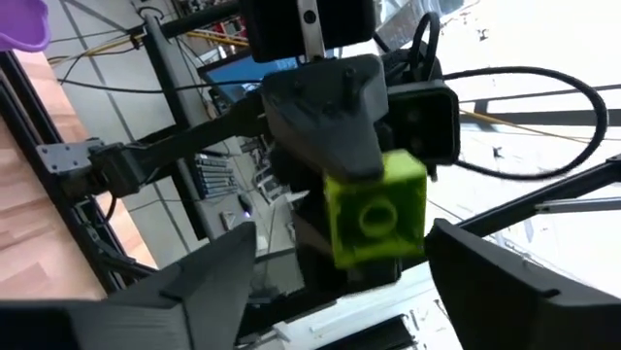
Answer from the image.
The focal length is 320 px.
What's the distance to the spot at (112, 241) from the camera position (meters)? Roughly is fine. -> 0.60 meters
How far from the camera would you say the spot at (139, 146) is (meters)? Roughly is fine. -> 0.56 meters
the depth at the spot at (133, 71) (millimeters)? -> 3108 millimeters
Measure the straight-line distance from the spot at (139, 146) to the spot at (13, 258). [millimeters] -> 236 millimeters
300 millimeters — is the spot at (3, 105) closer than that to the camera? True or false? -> False
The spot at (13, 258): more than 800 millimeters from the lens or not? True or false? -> False
